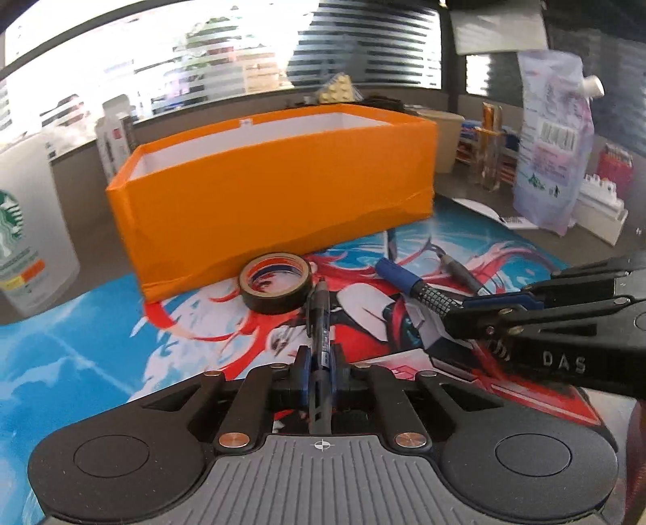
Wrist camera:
What depth does the camera see the purple pouch at? Don't guess: give "NOT_FOUND" if it isn't shown.
Answer: about 241 mm
Give me the range from the camera to the marker at (411, 284). Don't guess: give "NOT_FOUND" if it isn't shown.
Answer: about 211 mm
Tell me the distance from the viewpoint to the surface at (561, 283).
Answer: about 135 mm
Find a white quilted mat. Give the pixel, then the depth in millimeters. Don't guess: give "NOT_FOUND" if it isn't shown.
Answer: NOT_FOUND
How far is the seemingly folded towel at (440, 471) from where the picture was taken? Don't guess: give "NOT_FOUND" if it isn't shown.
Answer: NOT_FOUND
